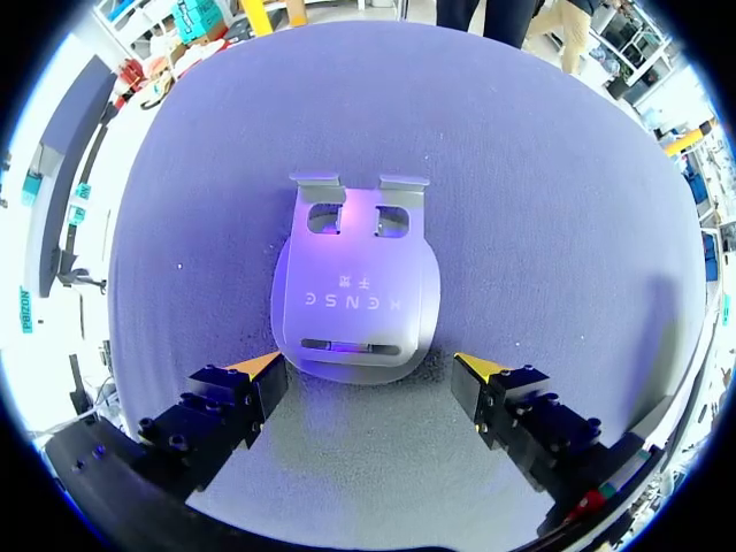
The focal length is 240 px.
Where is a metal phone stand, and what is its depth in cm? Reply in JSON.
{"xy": [357, 288], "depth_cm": 9.9}
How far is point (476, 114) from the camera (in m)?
0.130
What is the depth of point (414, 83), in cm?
13.3
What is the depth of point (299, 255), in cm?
10.1
